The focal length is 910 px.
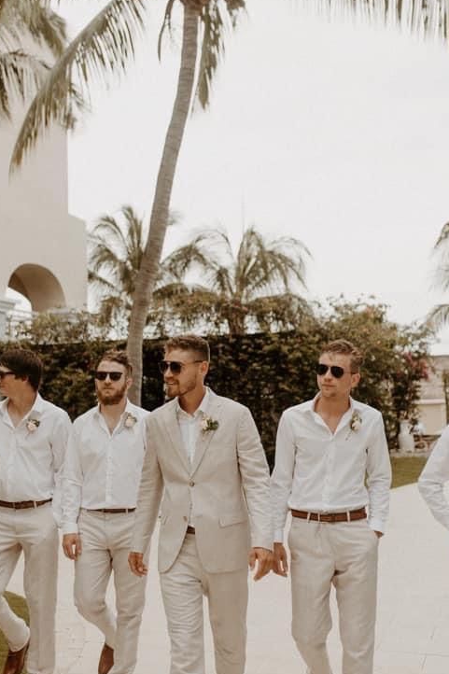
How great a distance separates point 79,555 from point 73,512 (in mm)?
252

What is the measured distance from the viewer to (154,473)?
4.65 metres

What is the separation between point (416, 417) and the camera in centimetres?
2569

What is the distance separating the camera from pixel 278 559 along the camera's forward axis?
4.62 meters

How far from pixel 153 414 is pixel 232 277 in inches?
1181

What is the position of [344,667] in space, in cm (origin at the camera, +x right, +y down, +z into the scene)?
(58, 160, 441)

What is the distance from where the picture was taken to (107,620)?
5.48 metres

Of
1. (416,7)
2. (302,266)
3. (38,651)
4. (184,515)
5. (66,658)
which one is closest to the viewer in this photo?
(184,515)

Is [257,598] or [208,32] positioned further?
[208,32]

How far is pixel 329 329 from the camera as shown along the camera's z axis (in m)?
17.3

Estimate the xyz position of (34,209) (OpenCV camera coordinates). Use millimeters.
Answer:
(-5670, -3794, 27222)

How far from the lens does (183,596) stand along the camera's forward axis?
4.40 metres

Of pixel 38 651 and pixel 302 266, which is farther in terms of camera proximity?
pixel 302 266

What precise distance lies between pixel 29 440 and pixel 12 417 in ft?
0.60

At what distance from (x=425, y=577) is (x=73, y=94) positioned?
1332cm

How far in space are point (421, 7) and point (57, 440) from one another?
31.0 ft

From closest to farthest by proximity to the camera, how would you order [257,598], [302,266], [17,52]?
[257,598] → [17,52] → [302,266]

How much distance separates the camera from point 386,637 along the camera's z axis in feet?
22.3

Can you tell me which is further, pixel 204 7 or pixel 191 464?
pixel 204 7

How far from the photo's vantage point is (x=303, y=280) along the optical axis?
110ft

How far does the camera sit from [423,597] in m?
8.11

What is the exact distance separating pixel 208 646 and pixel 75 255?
23.4m

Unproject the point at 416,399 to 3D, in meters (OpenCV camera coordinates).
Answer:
(5.03, 1.62, 23.83)
